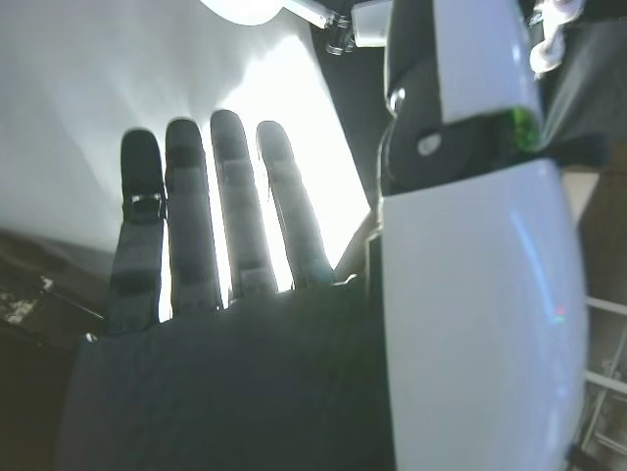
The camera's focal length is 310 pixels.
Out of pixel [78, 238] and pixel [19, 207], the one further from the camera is pixel [78, 238].
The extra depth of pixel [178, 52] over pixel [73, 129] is 88 mm.
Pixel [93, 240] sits 401 mm from the camera.
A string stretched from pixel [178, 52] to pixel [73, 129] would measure 193 mm.
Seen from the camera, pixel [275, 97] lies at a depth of 630 mm.
